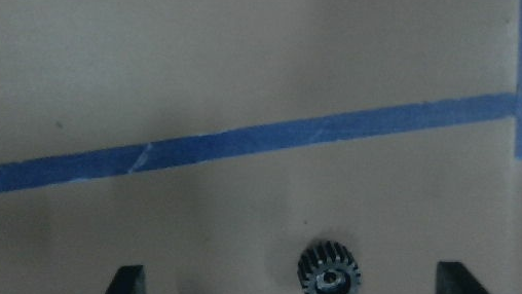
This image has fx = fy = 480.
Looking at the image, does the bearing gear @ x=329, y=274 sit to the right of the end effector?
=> yes
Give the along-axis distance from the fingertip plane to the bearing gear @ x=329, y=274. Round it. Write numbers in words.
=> two centimetres
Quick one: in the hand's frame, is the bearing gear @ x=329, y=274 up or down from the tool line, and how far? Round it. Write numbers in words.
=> down by one centimetre
